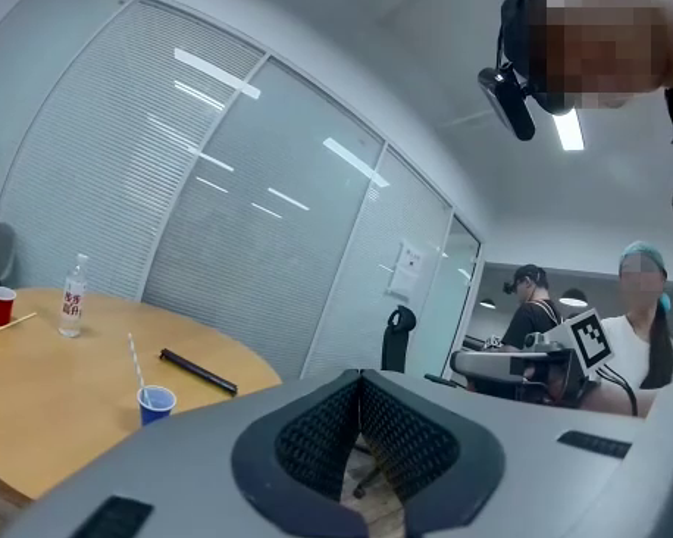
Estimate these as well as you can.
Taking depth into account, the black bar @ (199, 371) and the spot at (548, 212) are 3.58 metres apart.
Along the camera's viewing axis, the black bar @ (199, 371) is 0.56 metres out.
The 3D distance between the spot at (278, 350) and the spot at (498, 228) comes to 3.01 metres.
